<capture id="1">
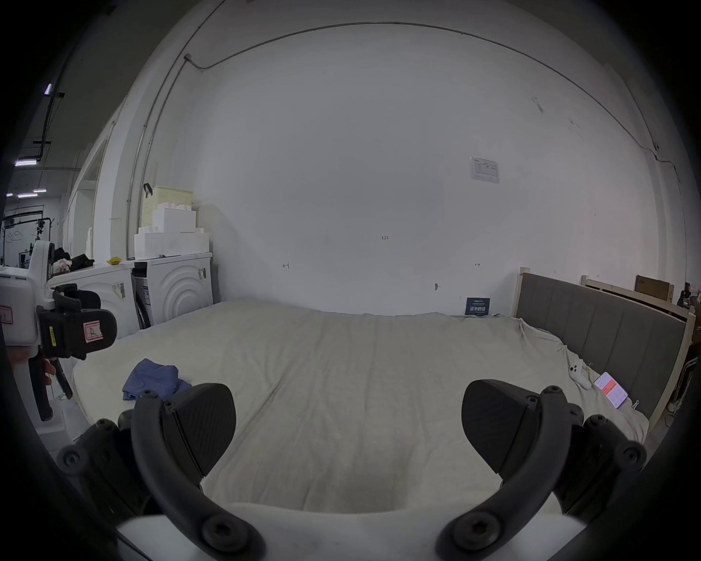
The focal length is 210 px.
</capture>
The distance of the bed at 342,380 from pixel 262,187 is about 4.5 ft.
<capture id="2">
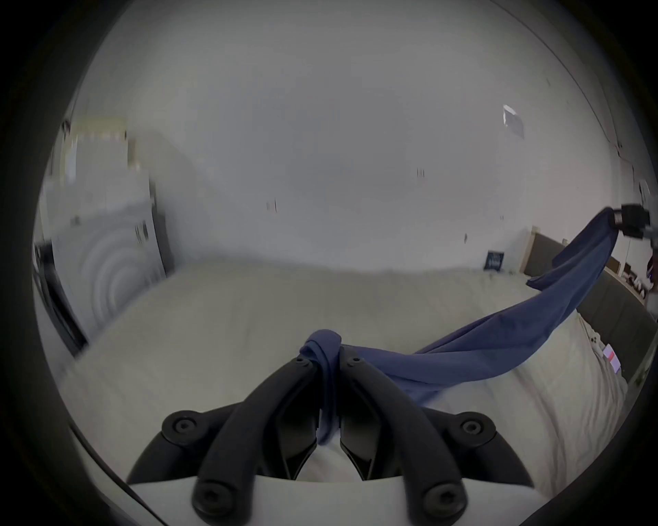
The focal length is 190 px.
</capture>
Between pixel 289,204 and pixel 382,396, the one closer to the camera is pixel 382,396.
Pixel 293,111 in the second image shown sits 2.1 ft from the camera.
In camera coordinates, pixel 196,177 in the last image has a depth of 2.4 ft.
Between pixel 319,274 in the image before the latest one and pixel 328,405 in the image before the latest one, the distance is 3.1 ft.
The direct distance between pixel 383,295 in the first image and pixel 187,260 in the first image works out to 4.3 ft.
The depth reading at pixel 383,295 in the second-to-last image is 4.2 ft.
